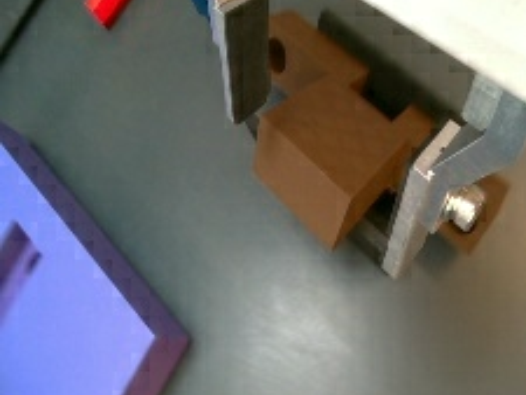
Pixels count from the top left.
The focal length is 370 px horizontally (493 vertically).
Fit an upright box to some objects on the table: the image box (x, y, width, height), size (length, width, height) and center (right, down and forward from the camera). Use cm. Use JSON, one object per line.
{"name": "brown block", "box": [255, 77, 177, 171], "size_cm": [9.4, 6.3, 9.3], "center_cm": [5.3, -1.5, 23.1]}

